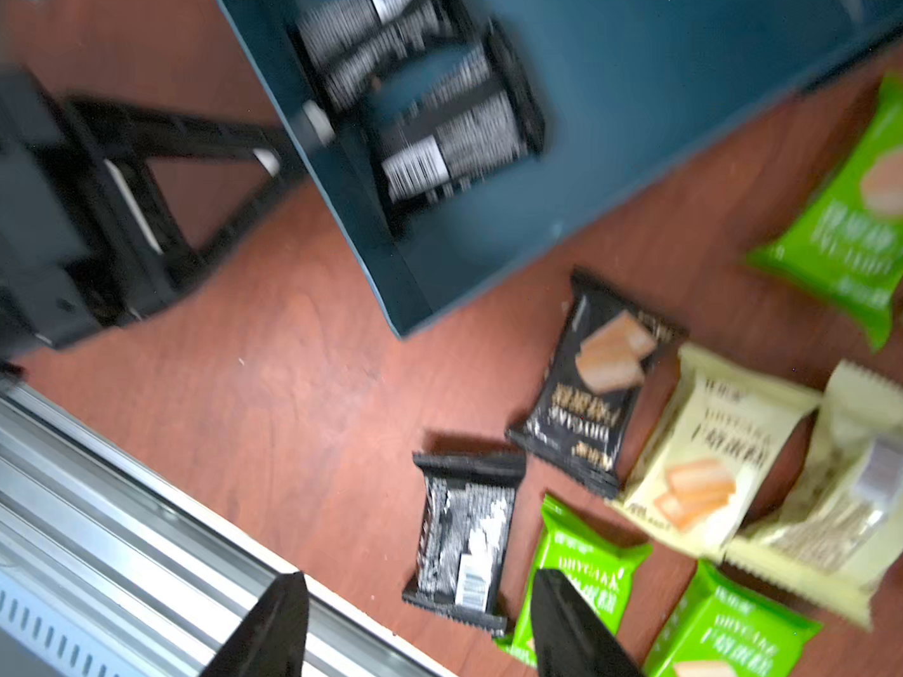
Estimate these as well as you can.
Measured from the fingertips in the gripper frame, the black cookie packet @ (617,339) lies 0.080 meters to the right, 0.014 meters up and 0.104 meters forward.
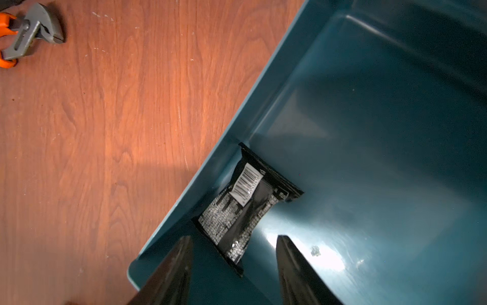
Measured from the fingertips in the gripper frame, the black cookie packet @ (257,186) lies 0.013 meters to the right, 0.015 meters up and 0.032 meters forward.
